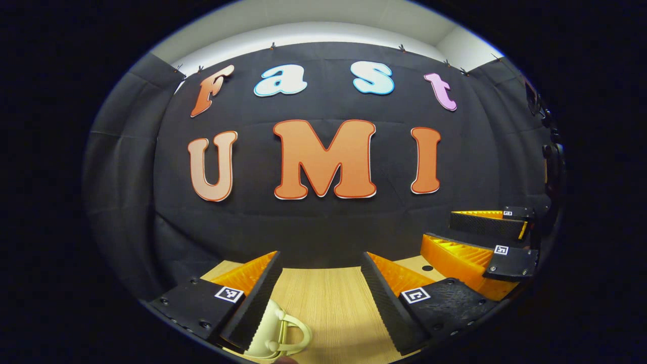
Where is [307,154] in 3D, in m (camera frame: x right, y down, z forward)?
(-0.058, -0.123, 0.575)

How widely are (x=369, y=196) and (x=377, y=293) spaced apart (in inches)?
20.87

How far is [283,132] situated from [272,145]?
0.069 m

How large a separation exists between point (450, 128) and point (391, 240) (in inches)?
27.26

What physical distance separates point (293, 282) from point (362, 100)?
0.911 meters

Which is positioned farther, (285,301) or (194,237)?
(194,237)

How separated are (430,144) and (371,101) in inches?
13.05

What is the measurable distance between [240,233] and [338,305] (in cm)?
52.4

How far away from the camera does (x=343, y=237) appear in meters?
0.629

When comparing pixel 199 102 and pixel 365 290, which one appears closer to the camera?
pixel 365 290

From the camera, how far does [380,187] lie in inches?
23.56

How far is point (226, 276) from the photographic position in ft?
0.267

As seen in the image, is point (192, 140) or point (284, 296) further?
point (192, 140)

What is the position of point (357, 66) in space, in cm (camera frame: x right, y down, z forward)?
(15.9, -63.4, 55.7)

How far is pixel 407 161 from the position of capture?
1.931 feet

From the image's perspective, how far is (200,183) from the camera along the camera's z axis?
1.923ft

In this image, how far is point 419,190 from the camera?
1.953ft

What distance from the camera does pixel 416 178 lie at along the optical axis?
0.590 meters

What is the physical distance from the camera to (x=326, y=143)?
0.577 metres

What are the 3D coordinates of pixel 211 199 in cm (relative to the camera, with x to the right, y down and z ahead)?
(-49.5, 7.3, 59.2)

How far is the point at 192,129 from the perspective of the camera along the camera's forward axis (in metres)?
0.577
